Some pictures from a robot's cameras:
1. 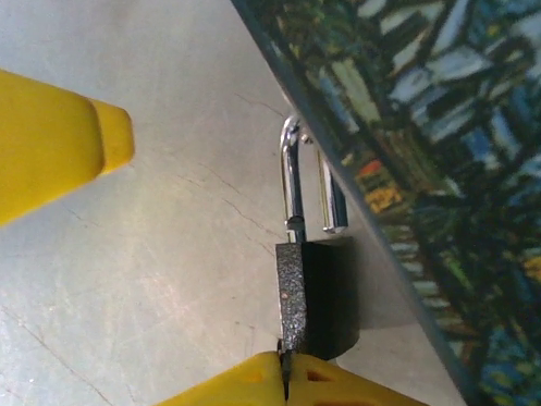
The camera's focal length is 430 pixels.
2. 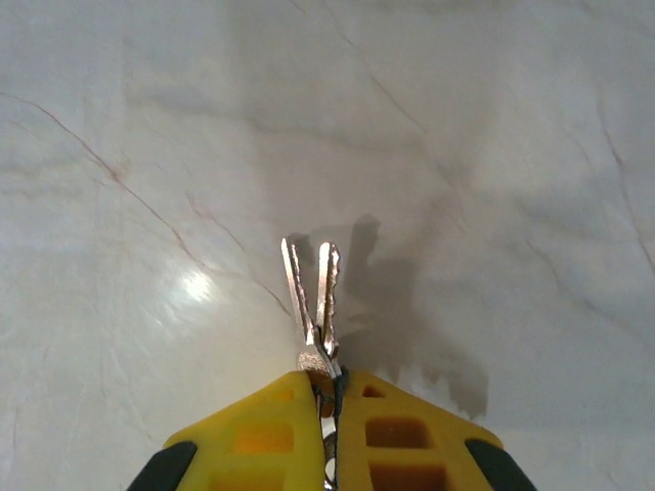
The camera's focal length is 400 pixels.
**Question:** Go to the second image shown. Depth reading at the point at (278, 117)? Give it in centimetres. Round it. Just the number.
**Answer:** 9

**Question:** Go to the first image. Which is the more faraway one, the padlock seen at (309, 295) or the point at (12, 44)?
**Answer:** point at (12, 44)

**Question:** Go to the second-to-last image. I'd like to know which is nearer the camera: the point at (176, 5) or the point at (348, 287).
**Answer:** point at (348, 287)

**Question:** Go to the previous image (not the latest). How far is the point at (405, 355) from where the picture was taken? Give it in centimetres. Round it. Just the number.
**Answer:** 12

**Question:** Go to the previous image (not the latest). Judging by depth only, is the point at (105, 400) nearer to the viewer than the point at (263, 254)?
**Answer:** No.

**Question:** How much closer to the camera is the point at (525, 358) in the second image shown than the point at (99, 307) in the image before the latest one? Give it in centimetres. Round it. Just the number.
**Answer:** 7

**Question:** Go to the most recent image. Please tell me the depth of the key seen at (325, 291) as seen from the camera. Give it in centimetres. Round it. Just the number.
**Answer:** 9

